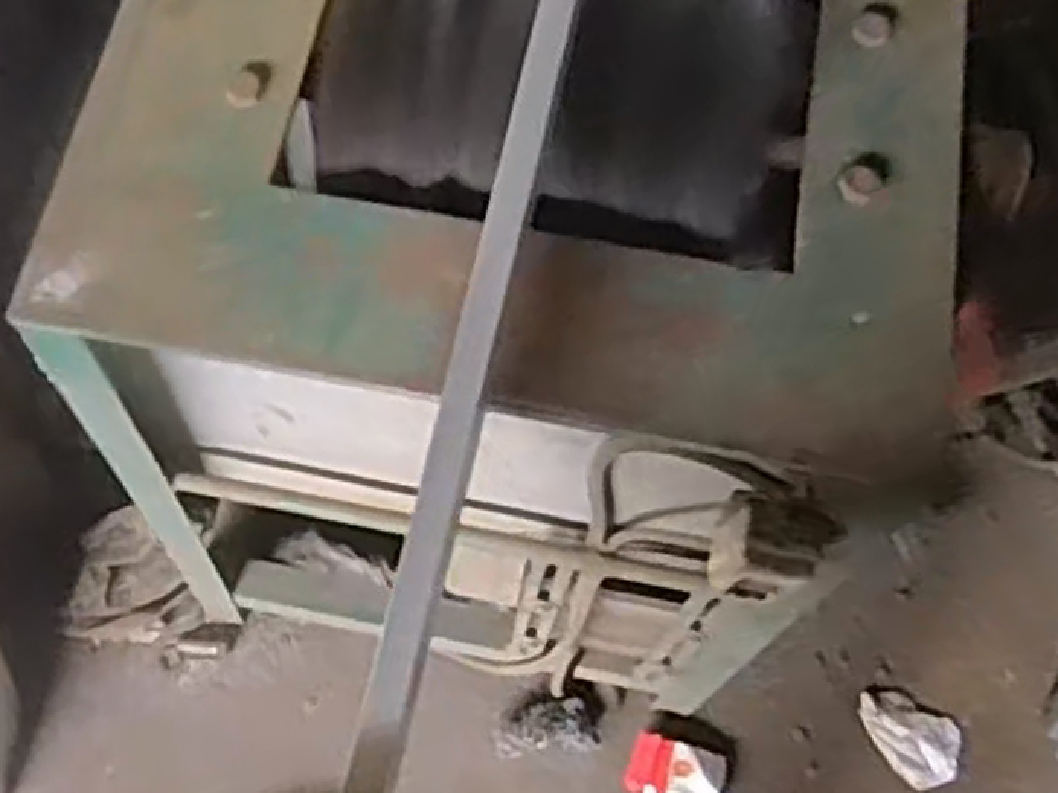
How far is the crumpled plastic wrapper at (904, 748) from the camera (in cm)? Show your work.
Endpoints: (866, 689), (957, 780)
Physical size ≈ 14.9 cm
Size in pixels = sqrt((957 - 866)^2 + (780 - 689)^2) = 129 px
Focal length ≈ 1220 px
Distance = focal length * physical size / size in pixels = 1220 * 14.9 / 129 = 140.9 cm
